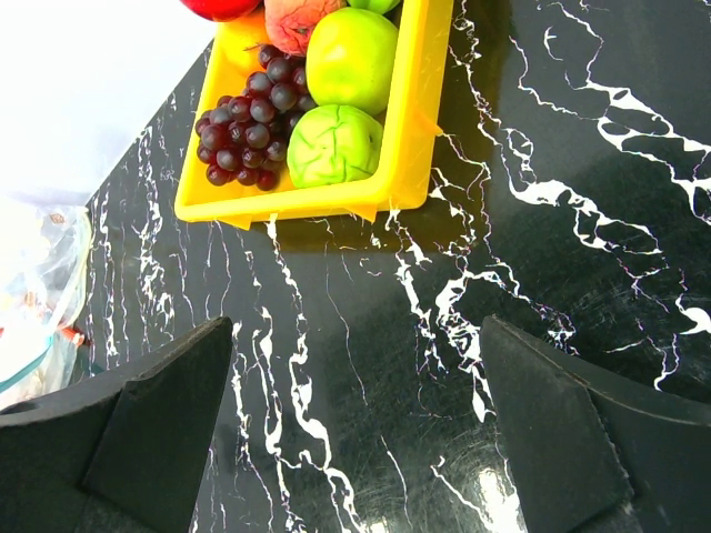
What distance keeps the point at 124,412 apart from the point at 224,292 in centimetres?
35.5

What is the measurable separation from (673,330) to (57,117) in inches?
29.55

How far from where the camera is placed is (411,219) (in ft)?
0.998

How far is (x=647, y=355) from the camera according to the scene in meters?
0.201

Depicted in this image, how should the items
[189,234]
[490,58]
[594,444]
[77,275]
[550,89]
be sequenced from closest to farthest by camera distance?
[594,444]
[550,89]
[490,58]
[189,234]
[77,275]

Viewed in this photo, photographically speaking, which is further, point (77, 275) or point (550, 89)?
point (77, 275)

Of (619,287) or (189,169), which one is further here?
(189,169)

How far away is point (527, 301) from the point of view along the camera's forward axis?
0.793 ft

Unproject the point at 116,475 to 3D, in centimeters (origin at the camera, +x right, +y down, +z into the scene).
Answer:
(-4.5, 3.8, 7.9)

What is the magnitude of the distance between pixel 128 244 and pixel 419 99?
49.0 cm

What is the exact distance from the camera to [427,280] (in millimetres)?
286

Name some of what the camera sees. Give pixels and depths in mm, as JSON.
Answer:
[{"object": "green apple", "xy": [352, 58], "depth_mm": 288}]

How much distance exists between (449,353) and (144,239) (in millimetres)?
463

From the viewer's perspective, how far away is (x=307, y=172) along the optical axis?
29.0 centimetres

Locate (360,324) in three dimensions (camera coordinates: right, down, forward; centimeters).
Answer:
(0.0, 3.8, 31.2)

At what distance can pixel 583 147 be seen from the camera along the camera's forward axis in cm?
24.1

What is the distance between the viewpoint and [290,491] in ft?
1.042

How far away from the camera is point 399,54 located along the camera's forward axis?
0.257 meters
